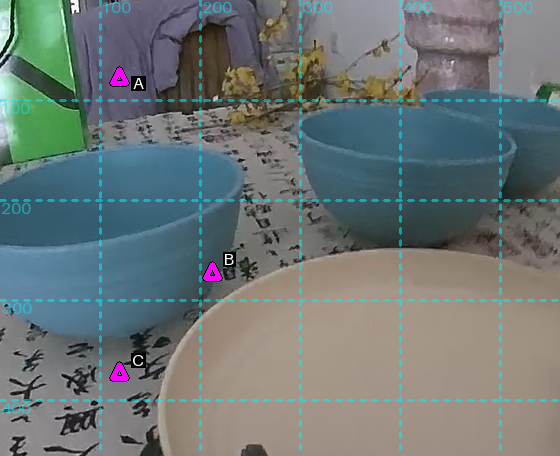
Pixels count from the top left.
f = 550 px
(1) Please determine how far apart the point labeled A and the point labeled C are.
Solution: 1121 mm
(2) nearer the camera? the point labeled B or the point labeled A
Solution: the point labeled B
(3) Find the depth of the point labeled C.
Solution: 255 mm
